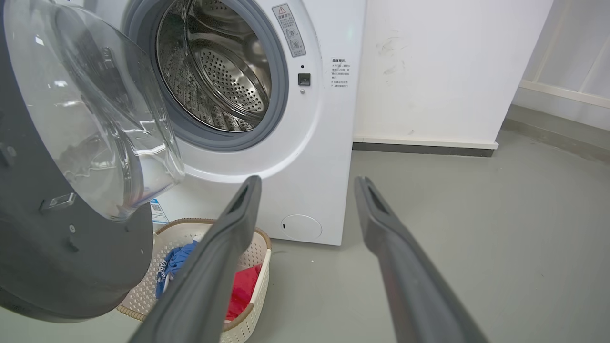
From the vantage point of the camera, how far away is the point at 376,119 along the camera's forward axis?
1055 millimetres

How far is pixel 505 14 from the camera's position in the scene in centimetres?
78.2

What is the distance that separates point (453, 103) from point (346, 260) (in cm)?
79.4

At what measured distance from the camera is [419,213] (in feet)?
2.663

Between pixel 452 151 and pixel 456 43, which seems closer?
pixel 456 43

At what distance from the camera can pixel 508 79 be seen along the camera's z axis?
0.893 m

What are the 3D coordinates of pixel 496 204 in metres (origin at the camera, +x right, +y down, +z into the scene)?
(0.699, 0.126, 0.835)

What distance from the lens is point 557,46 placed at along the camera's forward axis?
1.095 meters

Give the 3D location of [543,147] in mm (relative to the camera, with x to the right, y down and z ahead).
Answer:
(1205, -107, 1134)

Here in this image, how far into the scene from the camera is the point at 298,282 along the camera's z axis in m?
0.623

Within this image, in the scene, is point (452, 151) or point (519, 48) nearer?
point (519, 48)

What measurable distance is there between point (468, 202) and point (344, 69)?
0.755 meters

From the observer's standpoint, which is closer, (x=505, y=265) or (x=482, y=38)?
(x=505, y=265)

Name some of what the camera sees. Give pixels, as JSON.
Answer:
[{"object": "door", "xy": [137, 121]}, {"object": "bulging clear glass bowl", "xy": [95, 119]}]

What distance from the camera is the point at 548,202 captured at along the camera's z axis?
82.9 centimetres

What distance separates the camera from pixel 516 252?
2.206 ft

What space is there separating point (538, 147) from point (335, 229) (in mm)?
1227

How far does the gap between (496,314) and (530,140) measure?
1.098 meters
